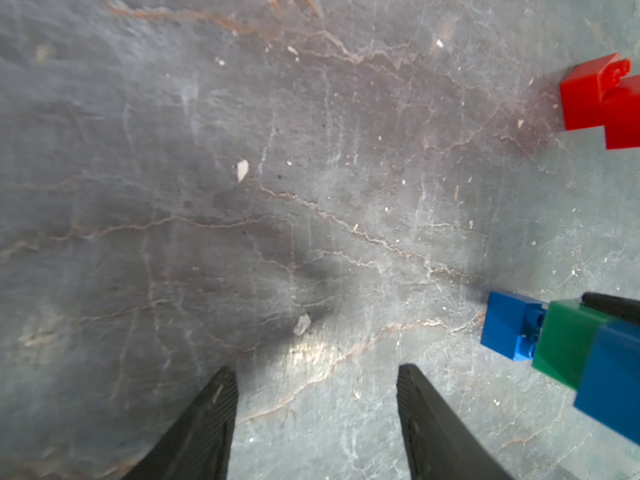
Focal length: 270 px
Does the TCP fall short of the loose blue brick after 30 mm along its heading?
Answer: yes
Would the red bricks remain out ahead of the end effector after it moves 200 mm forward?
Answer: no
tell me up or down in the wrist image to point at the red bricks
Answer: up
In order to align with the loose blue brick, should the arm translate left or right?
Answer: right
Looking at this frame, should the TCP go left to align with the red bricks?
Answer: no
